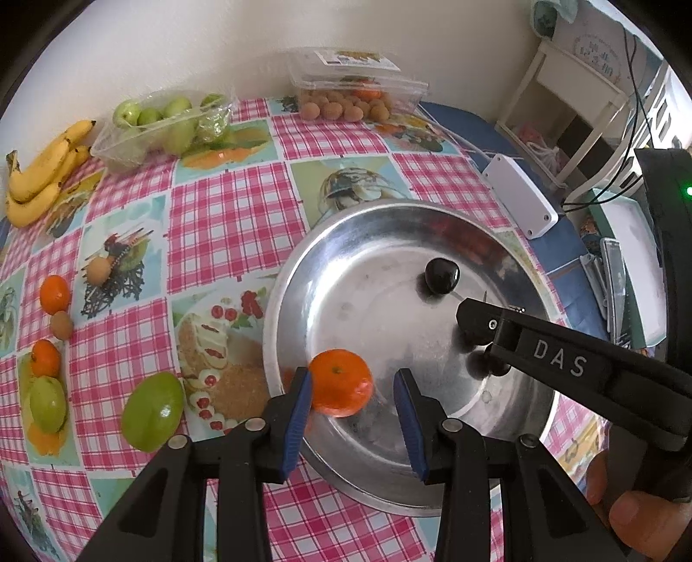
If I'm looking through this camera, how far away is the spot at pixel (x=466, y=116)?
16.2 inches
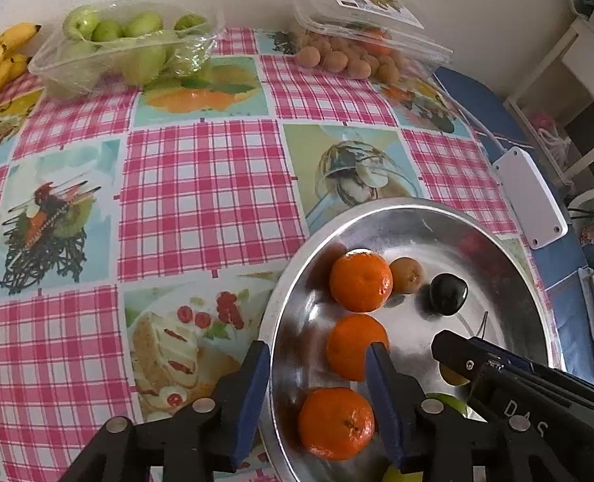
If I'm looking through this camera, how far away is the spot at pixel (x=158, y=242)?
6.9 inches
